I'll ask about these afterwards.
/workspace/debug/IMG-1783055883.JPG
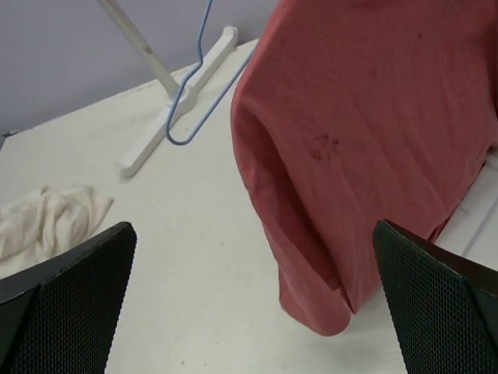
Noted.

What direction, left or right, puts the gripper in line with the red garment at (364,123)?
That's right.
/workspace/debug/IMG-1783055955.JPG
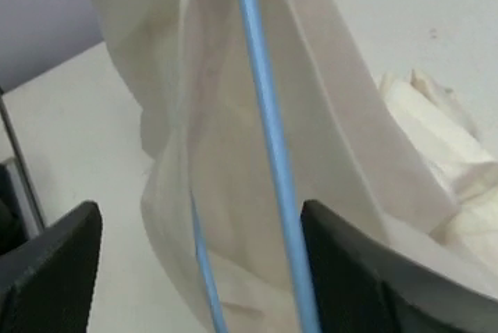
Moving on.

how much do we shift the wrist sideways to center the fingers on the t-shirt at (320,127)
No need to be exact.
4 centimetres to the right, approximately.
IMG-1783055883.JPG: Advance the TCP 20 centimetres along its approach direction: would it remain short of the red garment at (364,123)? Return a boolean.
false
